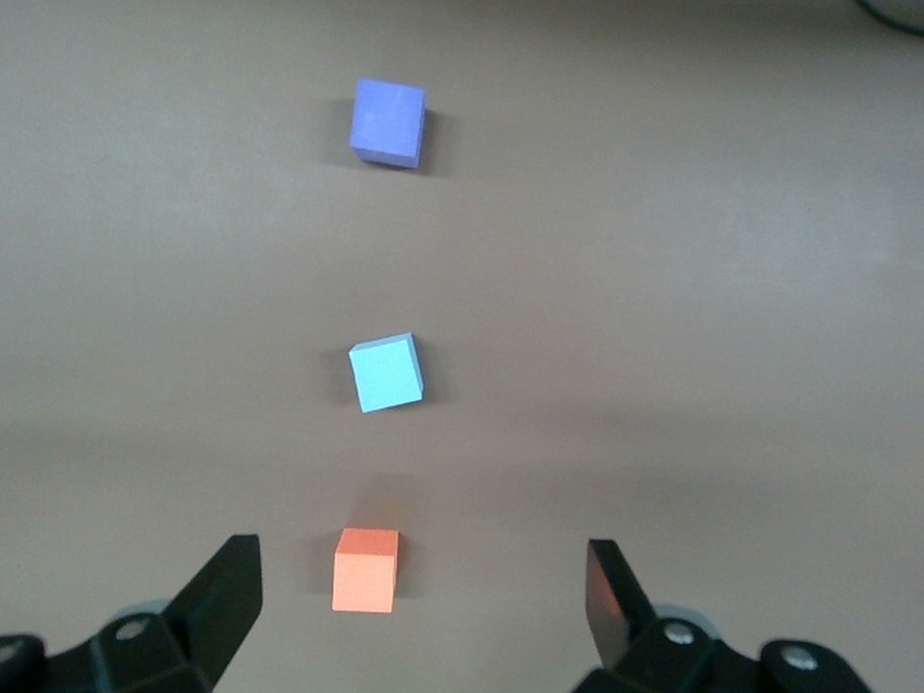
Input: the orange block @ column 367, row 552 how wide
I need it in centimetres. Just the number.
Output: 6.3
